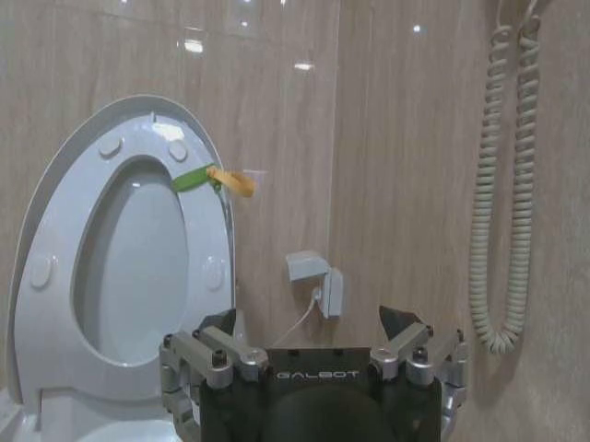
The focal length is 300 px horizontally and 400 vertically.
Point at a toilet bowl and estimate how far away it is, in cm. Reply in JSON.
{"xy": [123, 264], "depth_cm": 60.6}
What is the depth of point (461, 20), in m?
0.422
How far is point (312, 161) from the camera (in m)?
0.966
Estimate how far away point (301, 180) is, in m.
0.961
